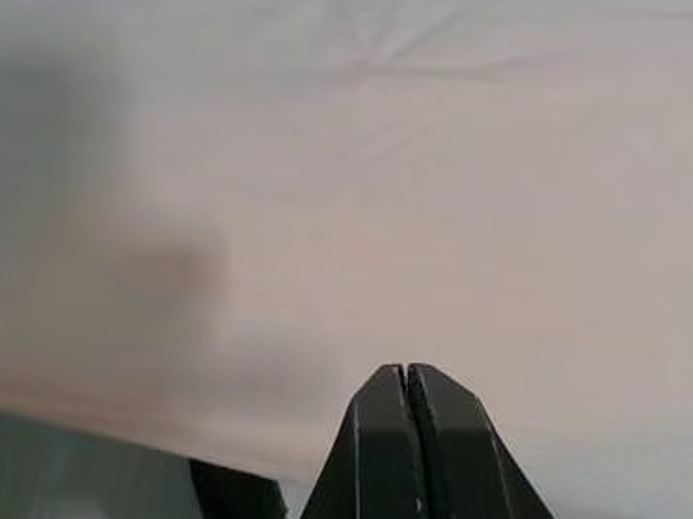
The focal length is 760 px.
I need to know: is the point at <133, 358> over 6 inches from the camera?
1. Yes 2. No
1
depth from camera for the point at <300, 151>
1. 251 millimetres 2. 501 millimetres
1
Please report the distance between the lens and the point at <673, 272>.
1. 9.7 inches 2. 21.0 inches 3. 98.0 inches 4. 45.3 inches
1
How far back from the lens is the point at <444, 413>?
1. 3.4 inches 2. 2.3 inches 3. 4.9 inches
1
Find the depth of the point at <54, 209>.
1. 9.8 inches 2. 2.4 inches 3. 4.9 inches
1
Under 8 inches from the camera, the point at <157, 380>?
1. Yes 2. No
2
